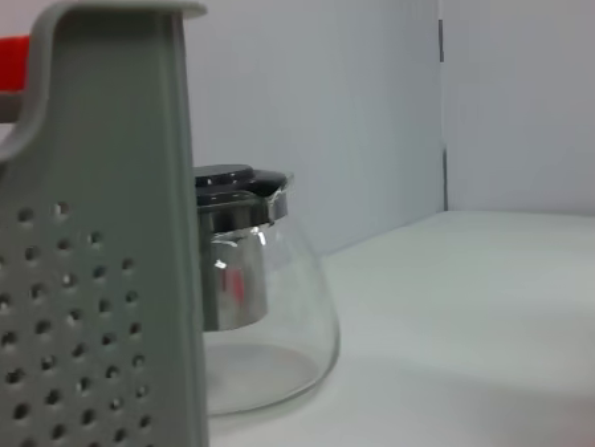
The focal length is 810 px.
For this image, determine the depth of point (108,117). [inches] About 9.2 inches
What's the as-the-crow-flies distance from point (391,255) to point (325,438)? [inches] About 14.1 inches
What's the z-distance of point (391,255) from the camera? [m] About 0.728 meters
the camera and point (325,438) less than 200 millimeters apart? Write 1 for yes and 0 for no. 0
